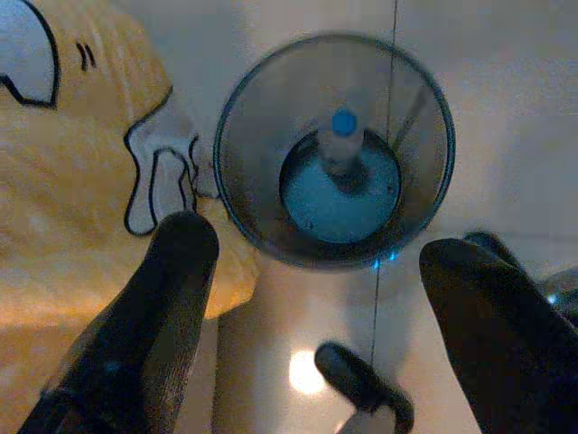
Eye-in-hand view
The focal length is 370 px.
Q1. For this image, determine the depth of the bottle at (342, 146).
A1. about 44.6 cm

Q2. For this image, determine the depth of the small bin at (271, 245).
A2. about 39.6 cm

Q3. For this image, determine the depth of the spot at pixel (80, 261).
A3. about 25.1 cm

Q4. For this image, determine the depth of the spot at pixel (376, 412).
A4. about 51.6 cm

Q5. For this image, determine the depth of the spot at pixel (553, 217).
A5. about 57.2 cm

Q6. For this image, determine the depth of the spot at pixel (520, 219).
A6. about 57.9 cm

